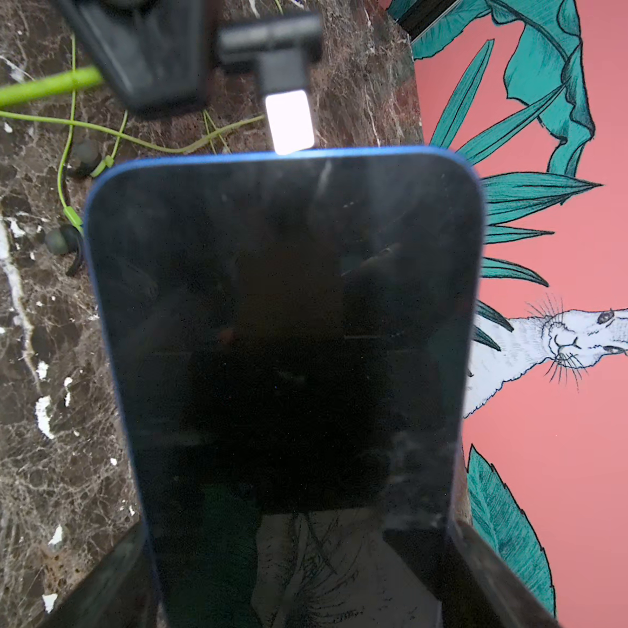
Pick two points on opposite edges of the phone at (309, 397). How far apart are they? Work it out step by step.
Real size: about 7.1 cm
Endpoints: (118, 397), (462, 397)
Apparent size = 462 - 118 = 344 px
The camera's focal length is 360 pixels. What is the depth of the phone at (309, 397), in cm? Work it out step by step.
Distance = focal length * real size / apparent size = 360 * 7.1 / 344 = 7.4 cm
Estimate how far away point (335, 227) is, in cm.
6.5
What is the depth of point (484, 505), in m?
0.486
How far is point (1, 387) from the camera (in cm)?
18.4
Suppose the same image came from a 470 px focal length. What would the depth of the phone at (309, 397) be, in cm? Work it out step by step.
Distance = focal length * real size / apparent size = 470 * 7.1 / 344 = 9.7 cm
